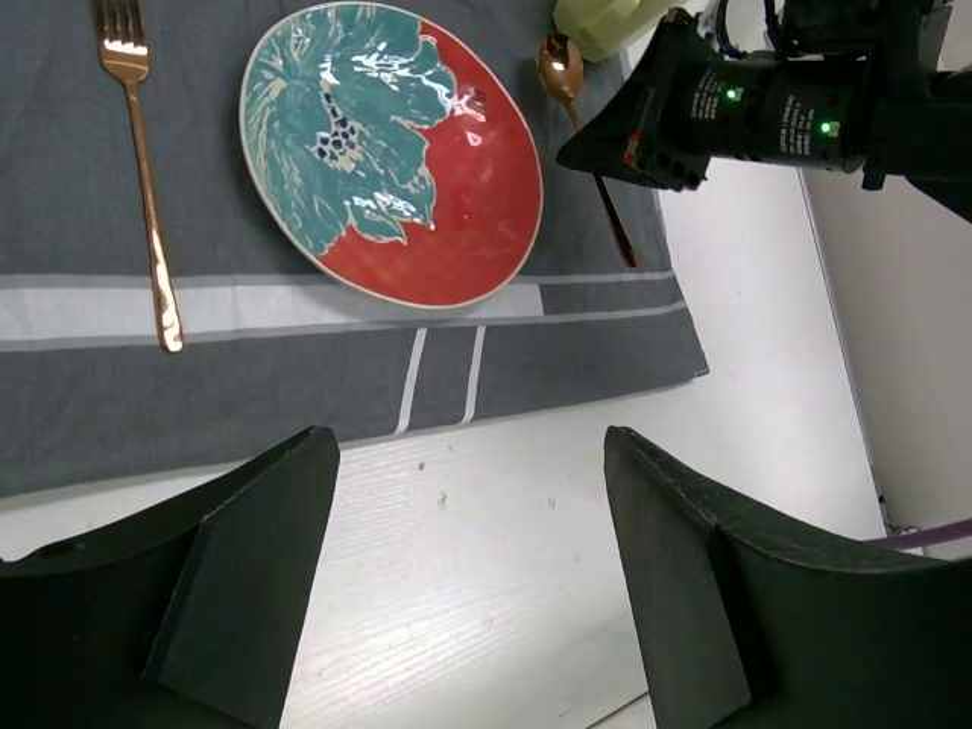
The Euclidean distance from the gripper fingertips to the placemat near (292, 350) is 0.23 metres.
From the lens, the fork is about 0.32 metres away.
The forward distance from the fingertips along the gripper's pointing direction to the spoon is 0.41 metres.
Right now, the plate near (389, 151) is 0.31 metres from the gripper tips.
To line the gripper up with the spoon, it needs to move 0.06 metres to the right.
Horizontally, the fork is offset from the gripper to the left.
